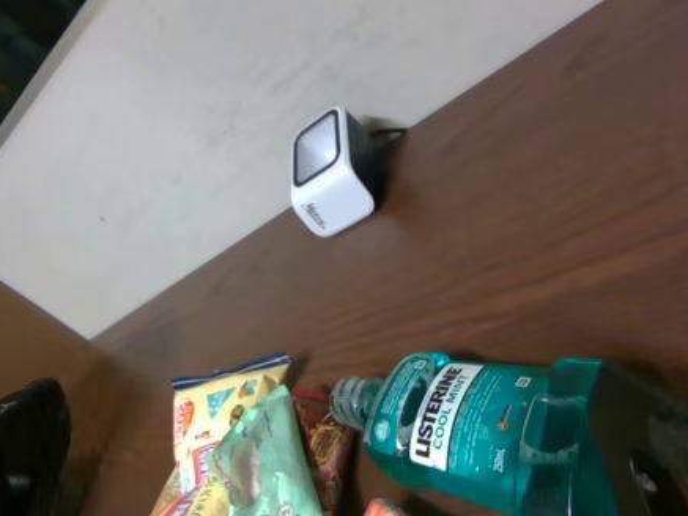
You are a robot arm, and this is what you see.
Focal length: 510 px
1. Considering only up and down in the image, which one takes the gripper toward the mint green packet?
down
2. Is 6 cm of forward travel too little to carry the fingertips to the point where they line up with the teal Listerine bottle? Yes or no?
yes
3. Which horizontal direction does the white barcode scanner take toward the yellow snack bag at (219, 403) in this image, right or left?
left
4. Is the teal Listerine bottle sitting left or right of the white barcode scanner in the photo?
right
